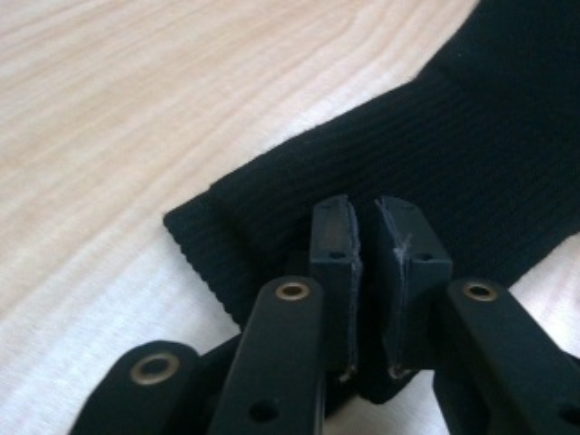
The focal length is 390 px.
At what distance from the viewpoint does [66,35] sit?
16.4 centimetres

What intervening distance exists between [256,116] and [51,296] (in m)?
0.084

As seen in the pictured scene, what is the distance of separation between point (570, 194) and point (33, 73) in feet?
0.611

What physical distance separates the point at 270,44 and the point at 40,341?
0.422 feet

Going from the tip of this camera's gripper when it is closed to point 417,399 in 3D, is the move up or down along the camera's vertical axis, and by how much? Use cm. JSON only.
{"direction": "down", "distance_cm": 3.6}

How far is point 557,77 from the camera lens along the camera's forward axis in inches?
5.35

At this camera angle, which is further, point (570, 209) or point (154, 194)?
point (154, 194)

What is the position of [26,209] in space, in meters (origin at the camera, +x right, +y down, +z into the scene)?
(-0.081, -0.003, 0.129)

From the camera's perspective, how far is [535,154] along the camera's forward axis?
11.3cm

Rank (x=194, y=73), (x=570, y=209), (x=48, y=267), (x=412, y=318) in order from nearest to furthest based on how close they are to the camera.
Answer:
(x=412, y=318) < (x=570, y=209) < (x=48, y=267) < (x=194, y=73)

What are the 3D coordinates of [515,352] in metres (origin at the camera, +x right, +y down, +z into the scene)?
(0.033, 0.020, 0.054)

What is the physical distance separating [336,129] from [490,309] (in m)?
0.073

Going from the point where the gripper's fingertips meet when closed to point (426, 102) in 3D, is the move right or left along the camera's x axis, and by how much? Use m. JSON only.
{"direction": "right", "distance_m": 0.026}

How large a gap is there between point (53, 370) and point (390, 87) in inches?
5.53

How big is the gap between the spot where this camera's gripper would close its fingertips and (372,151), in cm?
2.7

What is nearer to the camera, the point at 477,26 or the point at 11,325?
the point at 11,325

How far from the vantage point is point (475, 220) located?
0.323 ft

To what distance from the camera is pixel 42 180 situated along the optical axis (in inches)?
5.25

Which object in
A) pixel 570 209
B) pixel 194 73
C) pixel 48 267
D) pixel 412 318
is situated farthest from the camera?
pixel 194 73

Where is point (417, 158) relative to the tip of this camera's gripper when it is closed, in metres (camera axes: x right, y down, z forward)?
(0.017, -0.025, 0.001)

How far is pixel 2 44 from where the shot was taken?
0.530 ft

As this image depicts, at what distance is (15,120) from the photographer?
14.5 centimetres

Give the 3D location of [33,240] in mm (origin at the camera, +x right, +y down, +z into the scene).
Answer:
(-76, 7, 124)

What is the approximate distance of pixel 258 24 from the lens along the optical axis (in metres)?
0.166

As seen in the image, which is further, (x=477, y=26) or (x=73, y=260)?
(x=477, y=26)

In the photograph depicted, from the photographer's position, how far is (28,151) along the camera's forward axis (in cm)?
13.8
